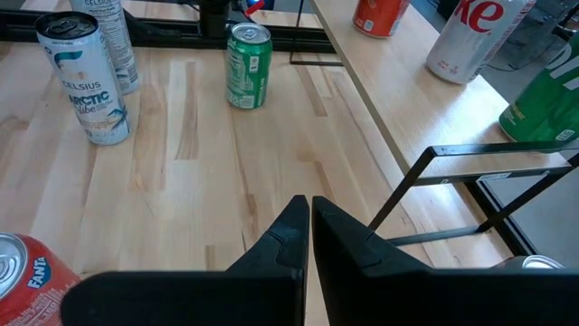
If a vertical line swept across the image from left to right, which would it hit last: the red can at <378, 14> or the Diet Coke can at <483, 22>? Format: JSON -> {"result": "the Diet Coke can"}
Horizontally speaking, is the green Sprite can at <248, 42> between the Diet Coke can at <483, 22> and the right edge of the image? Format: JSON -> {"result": "no"}
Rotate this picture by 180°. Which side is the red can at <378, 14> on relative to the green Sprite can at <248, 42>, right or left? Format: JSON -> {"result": "left"}
